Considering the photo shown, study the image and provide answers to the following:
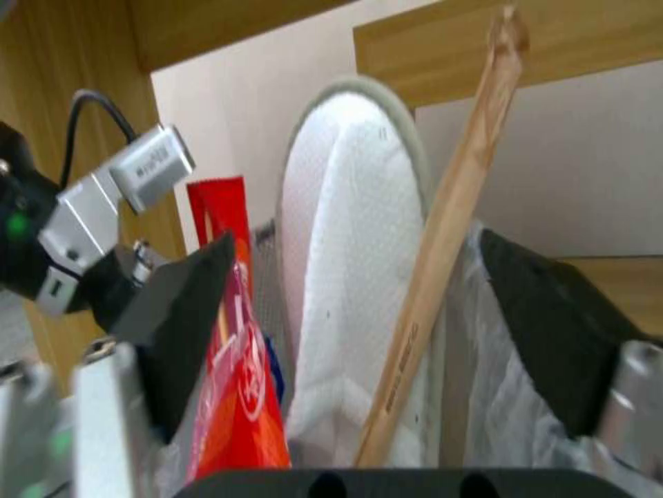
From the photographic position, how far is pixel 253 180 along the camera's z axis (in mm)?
1009

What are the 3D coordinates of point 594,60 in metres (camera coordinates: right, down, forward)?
(0.280, -0.149, 0.360)

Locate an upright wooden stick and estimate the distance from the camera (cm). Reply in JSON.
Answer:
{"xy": [442, 242], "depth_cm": 11.8}

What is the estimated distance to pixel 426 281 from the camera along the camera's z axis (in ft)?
0.40

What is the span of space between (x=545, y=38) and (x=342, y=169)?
36.0 cm

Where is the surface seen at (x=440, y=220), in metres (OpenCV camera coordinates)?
(0.038, -0.007, 0.118)

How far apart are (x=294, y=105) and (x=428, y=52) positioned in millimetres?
528

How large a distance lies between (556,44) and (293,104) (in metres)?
0.64

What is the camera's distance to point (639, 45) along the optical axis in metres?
0.35

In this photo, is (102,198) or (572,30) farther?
(572,30)

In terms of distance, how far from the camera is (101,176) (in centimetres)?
17.5

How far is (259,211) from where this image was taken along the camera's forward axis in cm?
100.8

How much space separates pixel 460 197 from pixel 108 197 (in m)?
0.17

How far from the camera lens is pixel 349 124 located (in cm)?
14.2

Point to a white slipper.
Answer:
(352, 255)

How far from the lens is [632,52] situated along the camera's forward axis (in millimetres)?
348

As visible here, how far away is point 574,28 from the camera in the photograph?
0.36 m
